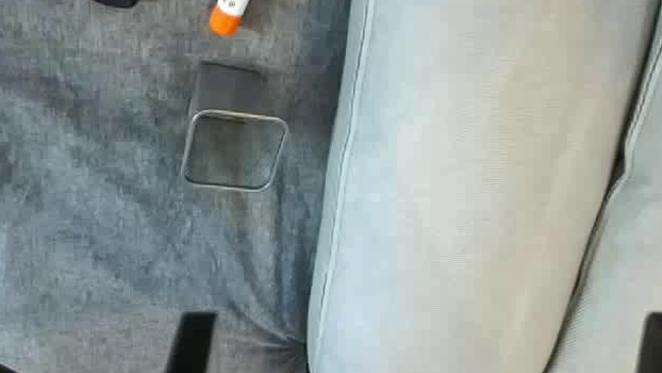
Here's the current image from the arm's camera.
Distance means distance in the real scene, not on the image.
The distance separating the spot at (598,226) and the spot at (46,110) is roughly 595 mm.
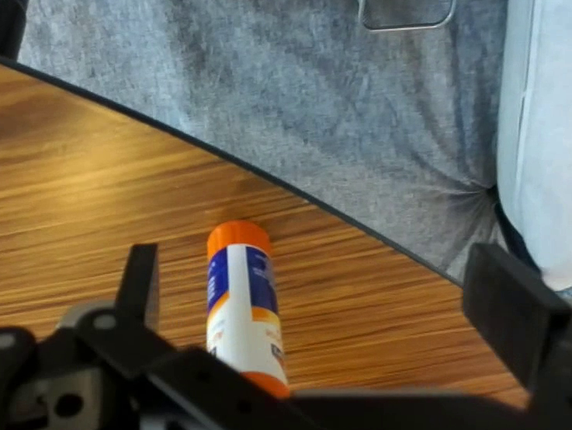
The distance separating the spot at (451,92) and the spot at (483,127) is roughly 71 mm.
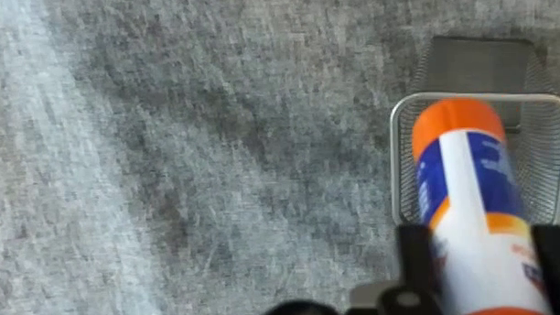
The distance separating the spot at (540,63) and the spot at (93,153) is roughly 327 mm.
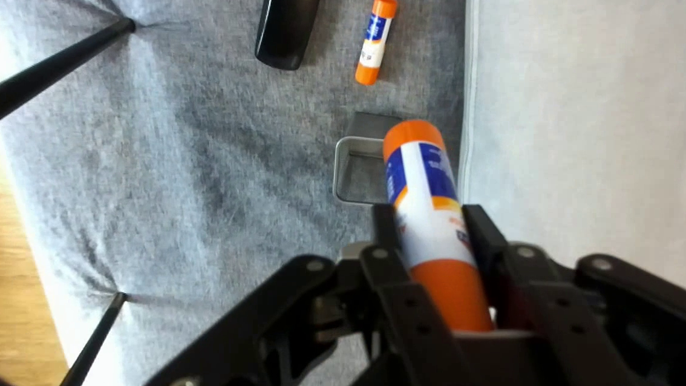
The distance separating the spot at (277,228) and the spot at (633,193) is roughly 459 mm.
